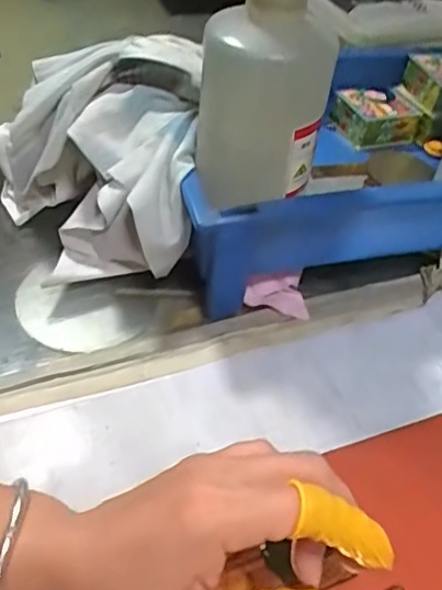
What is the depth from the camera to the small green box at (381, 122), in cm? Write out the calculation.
Edge pixels: (330, 115), (422, 118)
Physical size across the view ~ 7.7 cm
Size in pixels = sqrt((422 - 330)**2 + (118 - 115)**2) = 92 px
Focal length ~ 620 px
Depth = focal length * physical size / size in pixels = 620 * 7.7 / 92 = 51.9 cm
